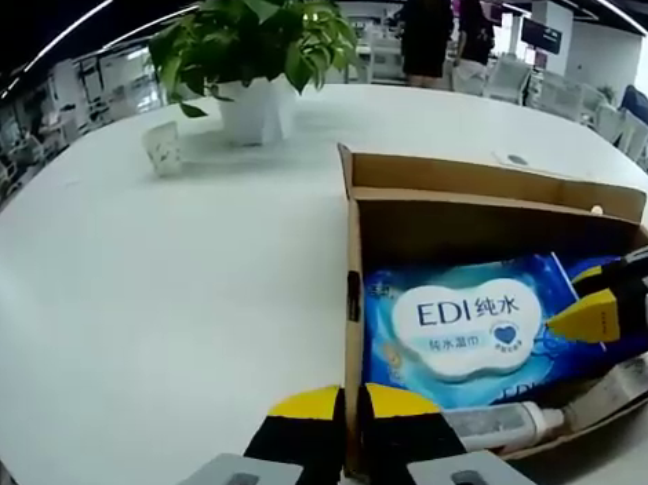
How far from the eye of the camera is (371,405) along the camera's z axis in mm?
85

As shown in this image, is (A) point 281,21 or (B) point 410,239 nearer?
(B) point 410,239

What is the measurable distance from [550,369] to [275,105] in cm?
50.5

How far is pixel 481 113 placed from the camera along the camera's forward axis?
0.67 meters

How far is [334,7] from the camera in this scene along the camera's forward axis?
0.41 m

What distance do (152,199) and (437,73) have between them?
111.70 inches

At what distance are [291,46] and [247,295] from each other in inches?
12.76

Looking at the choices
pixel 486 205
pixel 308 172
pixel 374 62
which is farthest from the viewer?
pixel 374 62

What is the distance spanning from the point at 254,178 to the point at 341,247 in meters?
0.20

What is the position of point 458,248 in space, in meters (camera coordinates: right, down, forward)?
(0.099, 0.004, 0.199)

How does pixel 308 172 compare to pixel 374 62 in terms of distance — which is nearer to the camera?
pixel 308 172

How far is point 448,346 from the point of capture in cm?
16.4

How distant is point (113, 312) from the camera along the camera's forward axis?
0.24 metres

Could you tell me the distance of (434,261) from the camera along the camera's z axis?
20.7 centimetres

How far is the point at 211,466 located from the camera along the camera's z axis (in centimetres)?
5.3

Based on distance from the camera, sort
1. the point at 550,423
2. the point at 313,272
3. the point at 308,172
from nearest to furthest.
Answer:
the point at 550,423 < the point at 313,272 < the point at 308,172

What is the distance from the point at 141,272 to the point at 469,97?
1.04 m

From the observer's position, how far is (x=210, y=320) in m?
0.23

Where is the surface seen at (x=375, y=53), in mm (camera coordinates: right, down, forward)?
(476, -1969, 2521)

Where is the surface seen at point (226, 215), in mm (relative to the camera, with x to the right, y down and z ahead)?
(-120, -34, 344)

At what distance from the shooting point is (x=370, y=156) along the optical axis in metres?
0.32

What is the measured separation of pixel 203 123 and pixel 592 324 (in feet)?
2.73

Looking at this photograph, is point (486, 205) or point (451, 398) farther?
point (486, 205)
